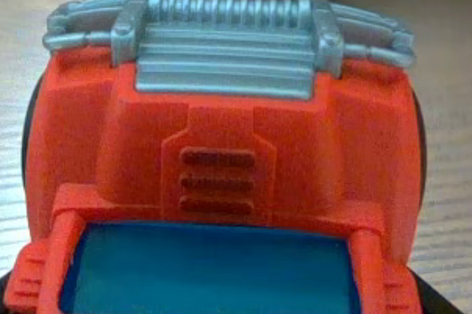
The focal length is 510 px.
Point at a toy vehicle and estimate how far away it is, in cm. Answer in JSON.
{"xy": [225, 152], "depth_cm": 6.8}
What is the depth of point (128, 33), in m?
0.07
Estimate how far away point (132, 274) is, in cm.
6.7
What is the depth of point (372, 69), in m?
0.08
